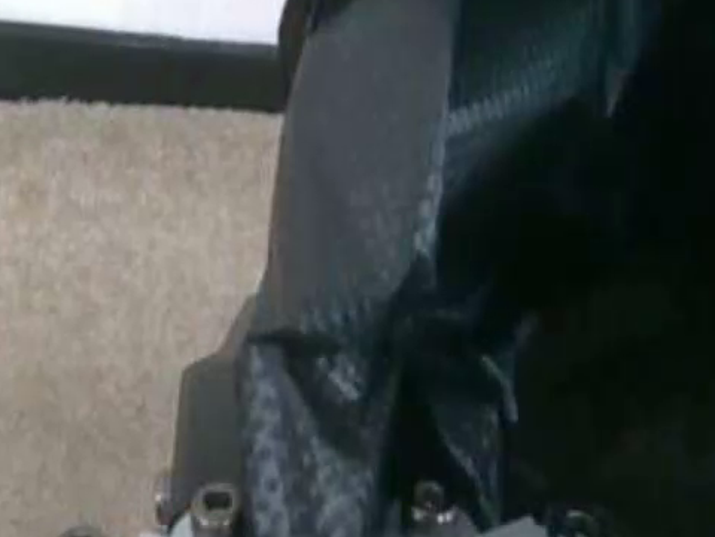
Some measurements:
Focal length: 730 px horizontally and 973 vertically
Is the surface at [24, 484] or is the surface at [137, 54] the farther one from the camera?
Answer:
The surface at [137, 54].
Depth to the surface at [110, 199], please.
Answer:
Depth: 21.5 inches.
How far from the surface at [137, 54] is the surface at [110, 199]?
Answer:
Best guess: 3.6 inches.
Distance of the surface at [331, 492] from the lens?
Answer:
Estimated at 3.8 inches.
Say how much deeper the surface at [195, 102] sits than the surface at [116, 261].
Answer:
By about 3.4 inches.
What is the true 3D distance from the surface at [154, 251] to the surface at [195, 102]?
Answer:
Approximately 4.8 inches.
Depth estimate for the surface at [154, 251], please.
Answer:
Close to 21.4 inches.
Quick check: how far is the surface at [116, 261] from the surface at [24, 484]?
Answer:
About 5.7 inches, straight-line.
